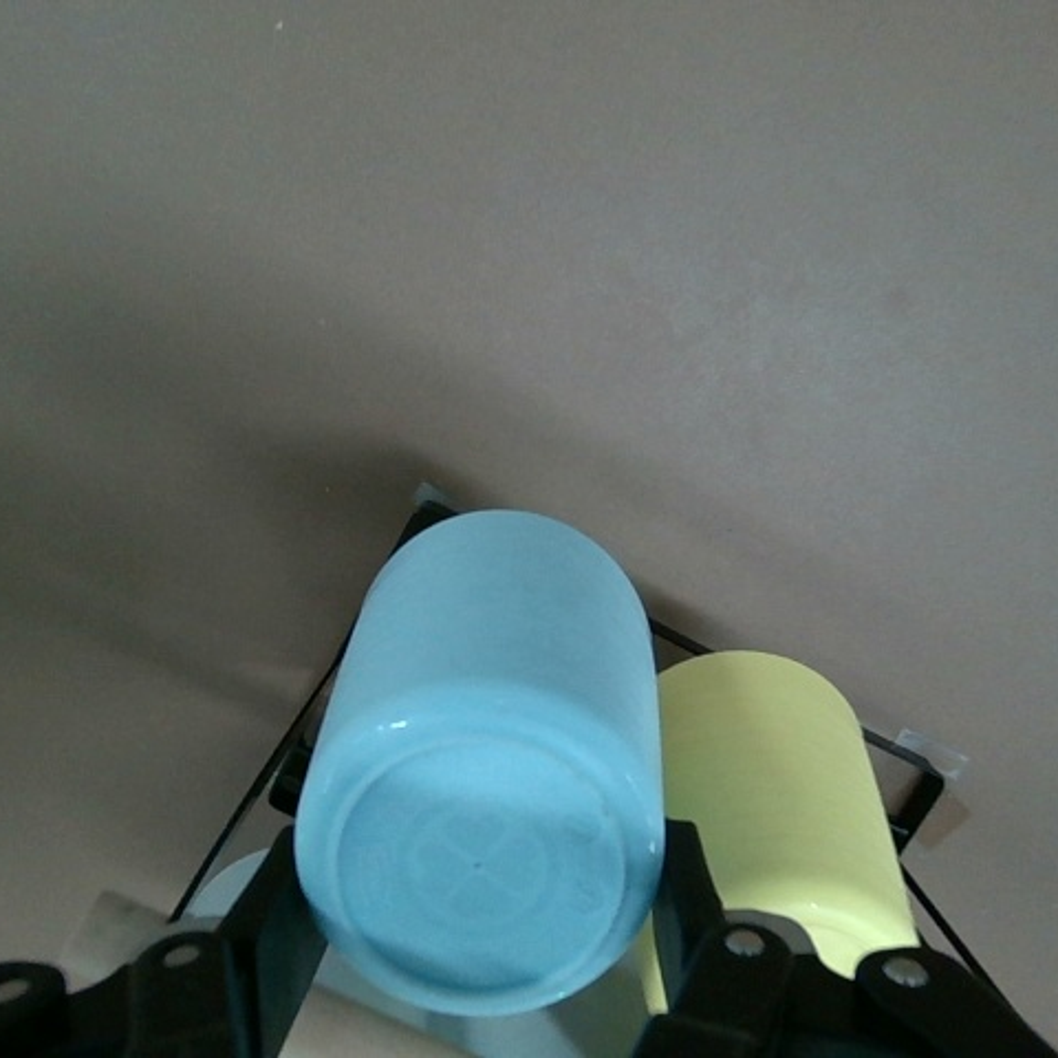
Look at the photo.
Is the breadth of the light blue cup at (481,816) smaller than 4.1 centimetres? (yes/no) no
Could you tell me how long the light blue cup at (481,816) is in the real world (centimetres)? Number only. 10
